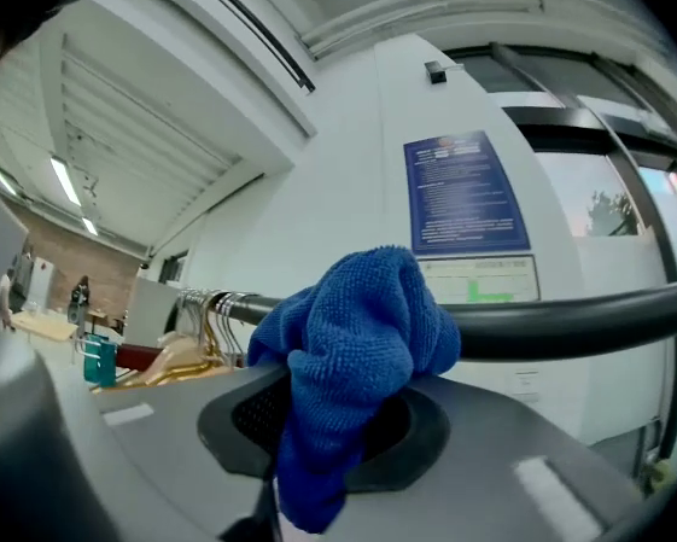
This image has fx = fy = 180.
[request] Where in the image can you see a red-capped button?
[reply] Not in the image.
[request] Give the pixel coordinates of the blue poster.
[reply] (462, 192)
